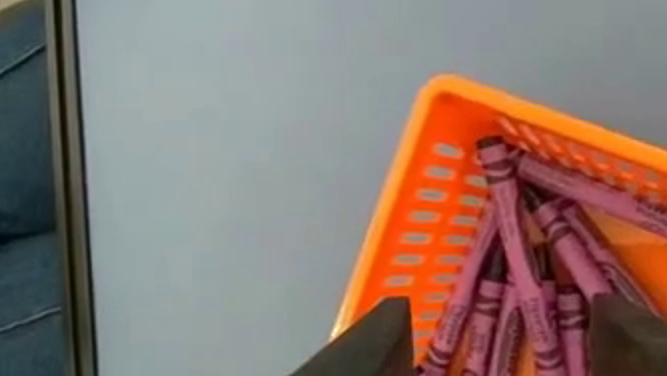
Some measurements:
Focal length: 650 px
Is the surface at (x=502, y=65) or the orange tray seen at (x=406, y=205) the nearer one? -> The orange tray seen at (x=406, y=205) is the nearer one.
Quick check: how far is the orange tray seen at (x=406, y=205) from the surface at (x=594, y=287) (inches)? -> About 2.5 inches, straight-line.
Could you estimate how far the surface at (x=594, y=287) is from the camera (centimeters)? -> Close to 18.7 centimeters.
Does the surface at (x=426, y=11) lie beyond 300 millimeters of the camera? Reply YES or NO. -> NO.
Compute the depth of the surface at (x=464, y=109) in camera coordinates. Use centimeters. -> Close to 17.7 centimeters.
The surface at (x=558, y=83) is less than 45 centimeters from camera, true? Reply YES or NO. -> YES.
